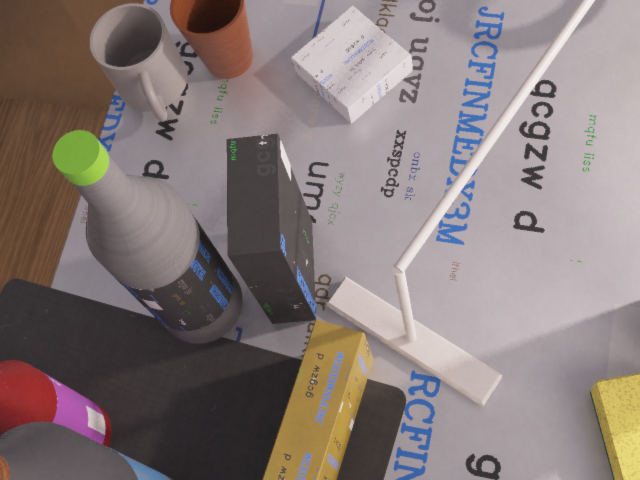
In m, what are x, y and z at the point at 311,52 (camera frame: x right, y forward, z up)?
(-0.008, 0.911, 0.179)

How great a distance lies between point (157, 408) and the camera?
2.727 feet

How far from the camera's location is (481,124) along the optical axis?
88.9 centimetres

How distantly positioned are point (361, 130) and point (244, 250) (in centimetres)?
26.2

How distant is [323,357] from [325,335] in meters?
0.018

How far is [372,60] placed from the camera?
35.37 inches

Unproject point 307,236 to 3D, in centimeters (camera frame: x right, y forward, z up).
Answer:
(-1.1, 83.3, 0.3)

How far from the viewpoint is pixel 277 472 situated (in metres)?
0.714

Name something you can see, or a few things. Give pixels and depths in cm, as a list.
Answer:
- cup (222, 45): 88.1 cm

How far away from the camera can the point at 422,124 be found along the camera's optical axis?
0.897 m

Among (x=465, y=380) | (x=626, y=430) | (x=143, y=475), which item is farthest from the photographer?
(x=465, y=380)

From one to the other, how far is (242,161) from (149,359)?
0.766ft

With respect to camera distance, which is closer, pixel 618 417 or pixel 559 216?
pixel 618 417

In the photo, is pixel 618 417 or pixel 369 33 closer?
pixel 618 417

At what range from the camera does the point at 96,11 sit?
1.814m

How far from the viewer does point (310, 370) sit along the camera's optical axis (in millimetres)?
739

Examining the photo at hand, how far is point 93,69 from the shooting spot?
190.1 centimetres

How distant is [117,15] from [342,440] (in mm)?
453
